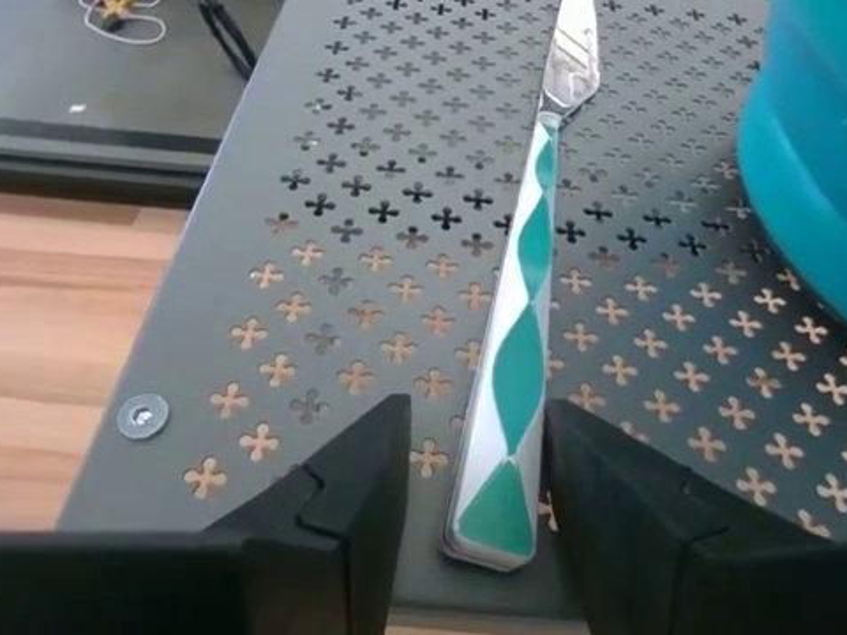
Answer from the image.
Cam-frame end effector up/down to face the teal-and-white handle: down
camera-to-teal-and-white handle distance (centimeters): 10.0
